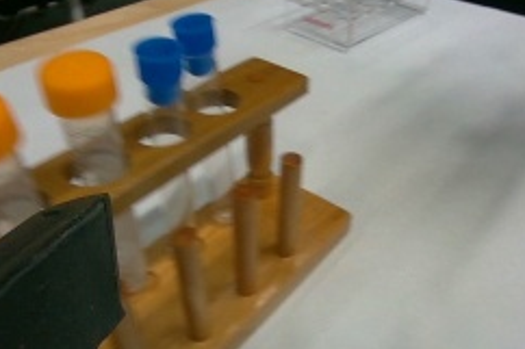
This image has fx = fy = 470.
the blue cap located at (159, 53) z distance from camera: 0.155 meters
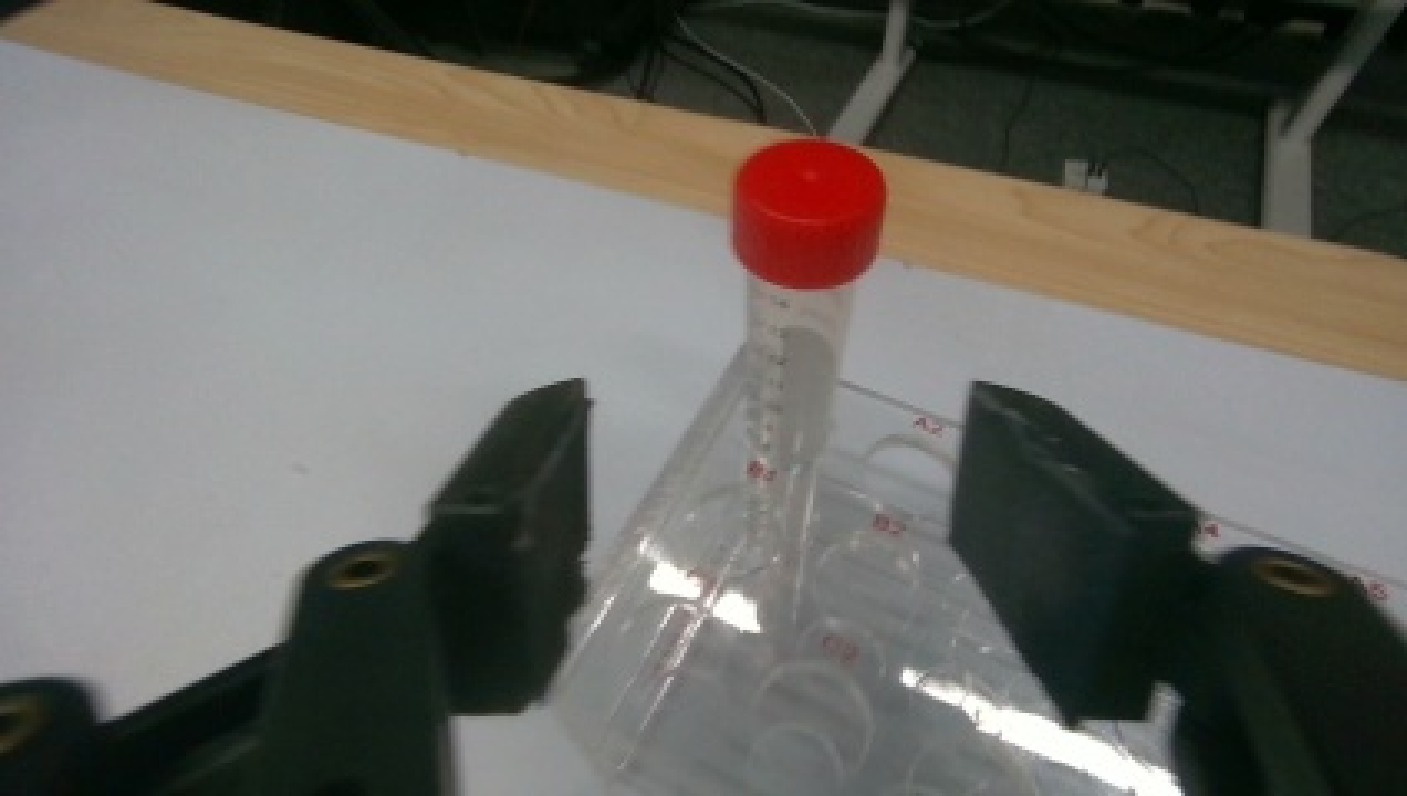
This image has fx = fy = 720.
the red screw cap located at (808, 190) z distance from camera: 0.094 meters
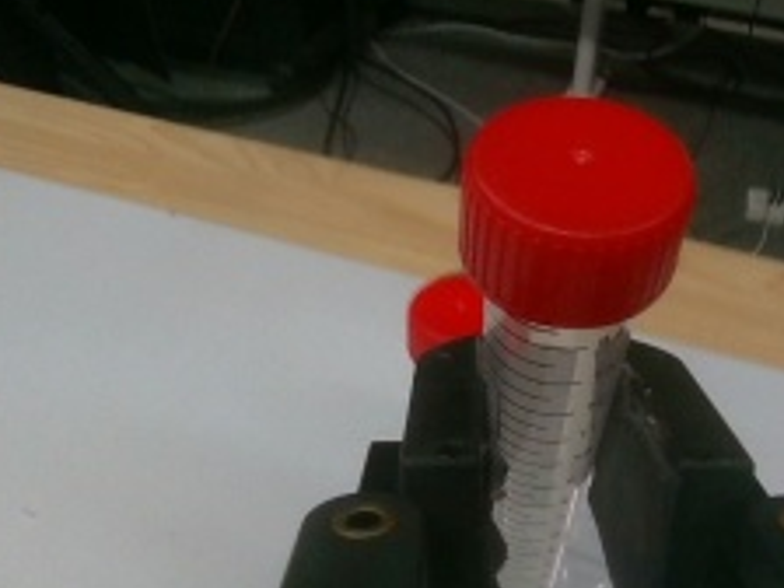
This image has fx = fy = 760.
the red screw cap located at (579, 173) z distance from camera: 0.056 meters
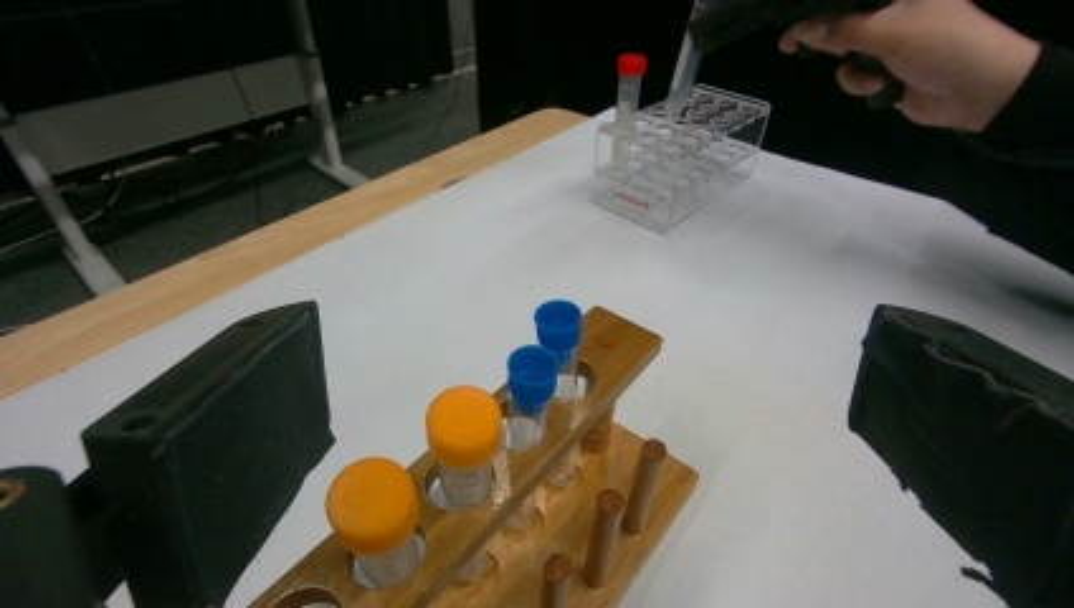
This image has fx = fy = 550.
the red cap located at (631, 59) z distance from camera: 0.421 meters
